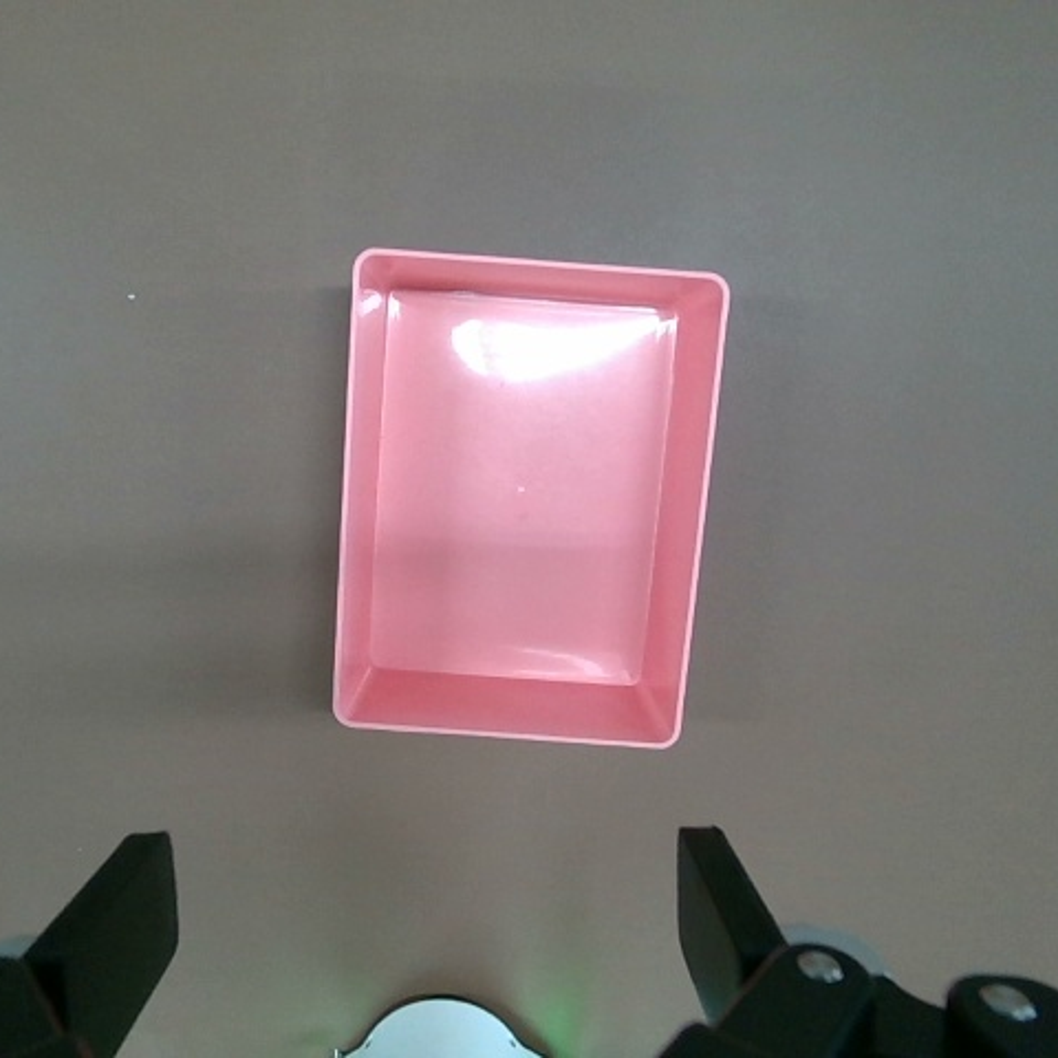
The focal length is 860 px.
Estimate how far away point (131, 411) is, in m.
0.65
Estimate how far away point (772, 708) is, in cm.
68.6
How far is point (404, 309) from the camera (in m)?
0.64
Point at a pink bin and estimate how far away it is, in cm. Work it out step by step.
Position in the image: (534, 397)
Endpoints: (507, 736), (542, 263)
Size in the image = √((542 − 507)² + (736 − 263)²) = 474 px
Real size ≈ 32.3 cm
Distance = focal length × real size ÷ size in the image = 860 × 32.3 ÷ 474 = 58.6 cm
